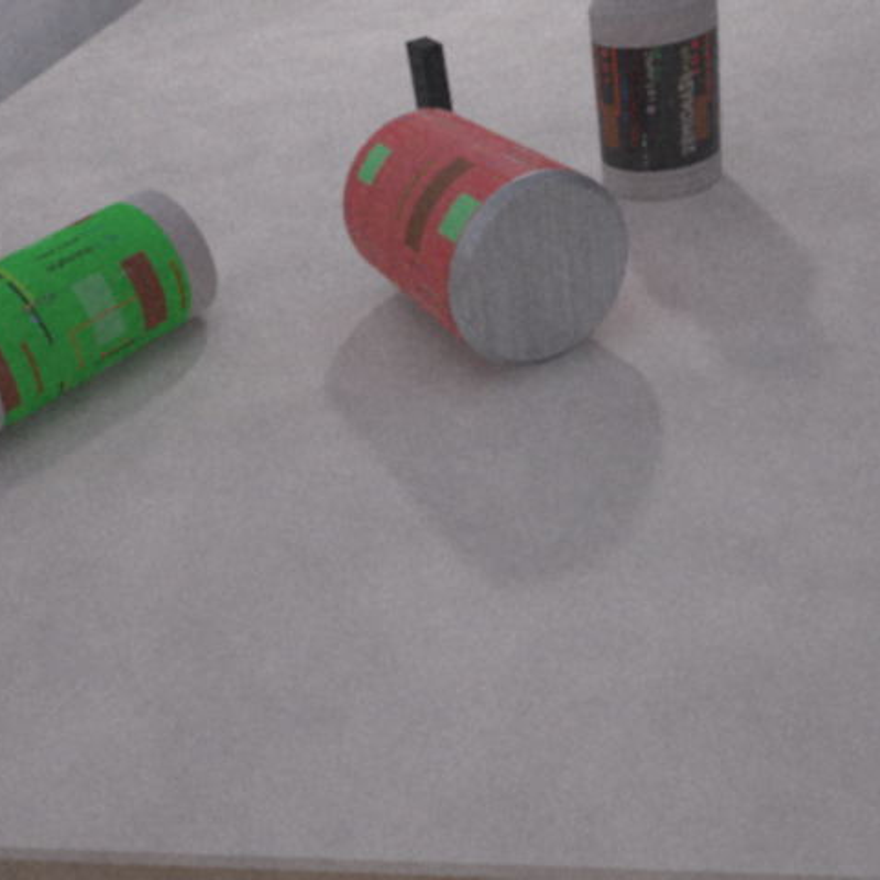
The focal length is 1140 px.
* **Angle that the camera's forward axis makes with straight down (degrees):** 57 deg
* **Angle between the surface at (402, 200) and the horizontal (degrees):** 52 deg
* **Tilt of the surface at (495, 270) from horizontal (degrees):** 90 deg
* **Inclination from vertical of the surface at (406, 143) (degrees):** 68 deg
